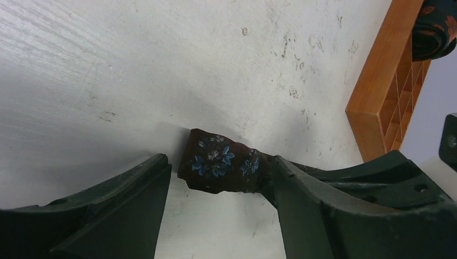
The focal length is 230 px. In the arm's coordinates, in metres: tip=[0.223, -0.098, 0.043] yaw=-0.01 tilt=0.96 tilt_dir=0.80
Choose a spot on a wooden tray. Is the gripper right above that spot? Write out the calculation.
Wooden tray: at (372, 107)
Going straight down, the gripper lands at: (209, 155)
Gap right in the picture: about 0.315 m
Gap up in the picture: about 0.003 m
Picture right, in the arm's axes = (cos(yaw), sin(yaw)) = (cos(-0.01), sin(-0.01)) = (1.000, -0.010)
Picture up, in the arm's axes = (-sin(yaw), cos(yaw)) = (0.010, 1.000)
Move = gap right * picture right + gap up * picture up = 0.315 * (1.000, -0.010) + 0.003 * (0.010, 1.000) = (0.315, 0.000) m
New position = tip + move = (0.223, -0.098) + (0.315, 0.000) = (0.538, -0.098) m
Length of the move = sqrt(0.315^2 + 0.000^2) = 0.315 m
Lined up (within 0.02 m)? 0.315 >= 0.02, so no
